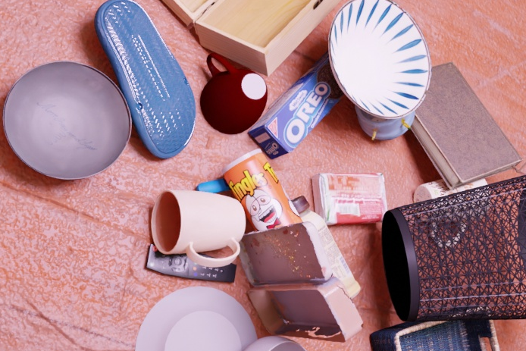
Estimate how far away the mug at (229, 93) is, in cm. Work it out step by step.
Endpoints: (223, 56), (223, 133)
Physical span ≈ 10.5 cm
Apparent span = 133 − 56 = 77 px
Focal length ≈ 700 px
Distance from the camera = focal length × physical span / apparent span = 700 × 10.5 / 77 = 95.5 cm
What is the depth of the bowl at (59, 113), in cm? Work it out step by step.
Endpoints: (2, 121), (131, 121)
Physical span ≈ 15.9 cm
Apparent span = 131 − 2 = 129 px
Distance from the camera = focal length × physical span / apparent span = 700 × 15.9 / 129 = 86.3 cm
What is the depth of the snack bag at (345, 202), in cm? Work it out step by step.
Endpoints: (313, 198), (386, 198)
Physical span ≈ 11.0 cm
Apparent span = 386 − 313 = 73 px
Distance from the camera = focal length × physical span / apparent span = 700 × 11.0 / 73 = 105.5 cm
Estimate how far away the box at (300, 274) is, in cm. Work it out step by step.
Endpoints: (247, 292), (358, 292)
Physical span ≈ 13.9 cm
Apparent span = 358 − 247 = 111 px
Distance from the camera = focal length × physical span / apparent span = 700 × 13.9 / 111 = 87.7 cm
